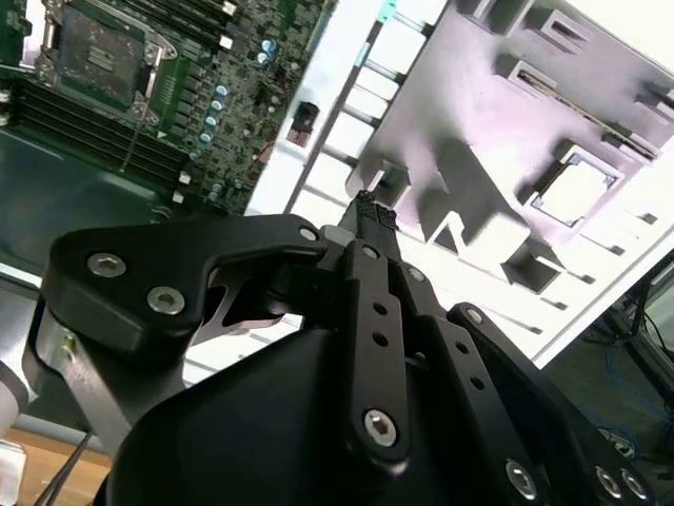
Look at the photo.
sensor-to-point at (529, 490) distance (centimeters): 6.3
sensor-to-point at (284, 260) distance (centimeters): 10.7
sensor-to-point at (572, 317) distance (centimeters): 45.8
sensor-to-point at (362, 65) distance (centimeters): 32.8
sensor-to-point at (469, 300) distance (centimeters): 45.0
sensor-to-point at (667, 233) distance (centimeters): 39.8
